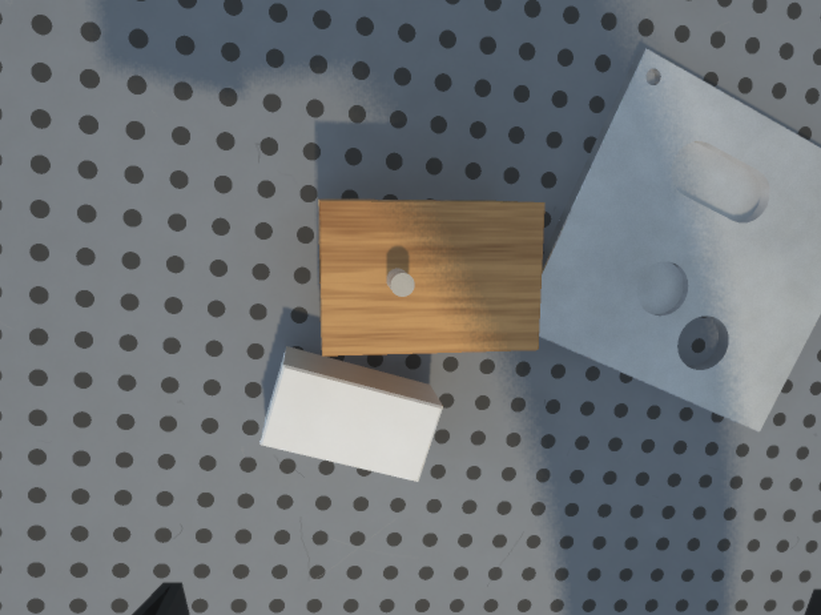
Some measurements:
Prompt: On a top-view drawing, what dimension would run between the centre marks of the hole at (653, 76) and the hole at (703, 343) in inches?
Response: About 5.1 inches.

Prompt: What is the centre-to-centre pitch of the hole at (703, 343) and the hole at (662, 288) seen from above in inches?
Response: About 1.4 inches.

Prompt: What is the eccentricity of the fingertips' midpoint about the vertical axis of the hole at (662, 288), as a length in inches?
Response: About 5.5 inches.

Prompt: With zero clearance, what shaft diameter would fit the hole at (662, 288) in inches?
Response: About 1.1 inches.

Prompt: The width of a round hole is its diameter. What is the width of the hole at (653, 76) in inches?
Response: About 0.3 inches.

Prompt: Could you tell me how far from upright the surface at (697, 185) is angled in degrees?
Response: About 90 degrees.

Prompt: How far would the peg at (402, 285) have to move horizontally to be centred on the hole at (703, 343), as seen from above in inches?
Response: About 6.5 inches.

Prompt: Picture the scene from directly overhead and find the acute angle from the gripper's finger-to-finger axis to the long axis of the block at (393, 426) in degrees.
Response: About 18 degrees.

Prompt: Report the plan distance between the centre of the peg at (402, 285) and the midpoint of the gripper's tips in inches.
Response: About 1.4 inches.

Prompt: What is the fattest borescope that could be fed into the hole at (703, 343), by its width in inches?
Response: About 1.1 inches.

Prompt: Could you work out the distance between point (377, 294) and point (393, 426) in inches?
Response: About 2.6 inches.

